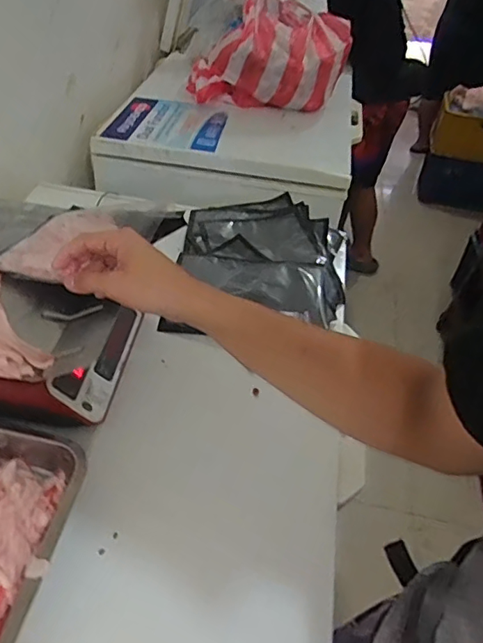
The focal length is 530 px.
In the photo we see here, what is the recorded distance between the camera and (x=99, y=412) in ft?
2.041

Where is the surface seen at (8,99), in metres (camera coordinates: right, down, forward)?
(-0.572, -0.547, 1.218)

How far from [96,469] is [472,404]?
40.5 cm

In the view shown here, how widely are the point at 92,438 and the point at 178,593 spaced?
19.6 centimetres

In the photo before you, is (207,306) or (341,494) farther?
(341,494)

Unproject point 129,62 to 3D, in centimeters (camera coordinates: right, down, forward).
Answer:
(-34.6, -80.2, 156.8)

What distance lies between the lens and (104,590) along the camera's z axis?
0.522 metres

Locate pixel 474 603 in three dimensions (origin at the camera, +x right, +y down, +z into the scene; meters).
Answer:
(0.160, 0.195, 0.395)

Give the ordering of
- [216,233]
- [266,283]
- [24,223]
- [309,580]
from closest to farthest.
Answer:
[309,580] → [24,223] → [266,283] → [216,233]

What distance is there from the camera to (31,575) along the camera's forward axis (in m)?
0.473

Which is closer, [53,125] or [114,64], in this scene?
[53,125]

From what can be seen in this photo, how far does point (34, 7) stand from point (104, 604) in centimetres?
134.6

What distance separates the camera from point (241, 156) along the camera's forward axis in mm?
1234

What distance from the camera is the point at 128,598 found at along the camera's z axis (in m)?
0.522

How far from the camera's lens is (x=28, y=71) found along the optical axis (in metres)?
1.237

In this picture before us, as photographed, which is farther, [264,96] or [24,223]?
[264,96]

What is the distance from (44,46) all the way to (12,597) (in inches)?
50.27

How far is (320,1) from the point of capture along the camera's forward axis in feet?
7.348

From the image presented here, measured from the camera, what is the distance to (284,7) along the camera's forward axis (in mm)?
1390

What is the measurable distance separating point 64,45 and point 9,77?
0.211 meters

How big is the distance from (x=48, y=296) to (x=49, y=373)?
0.118 meters

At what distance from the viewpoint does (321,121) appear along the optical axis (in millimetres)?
1373

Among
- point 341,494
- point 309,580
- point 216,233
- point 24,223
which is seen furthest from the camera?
point 216,233
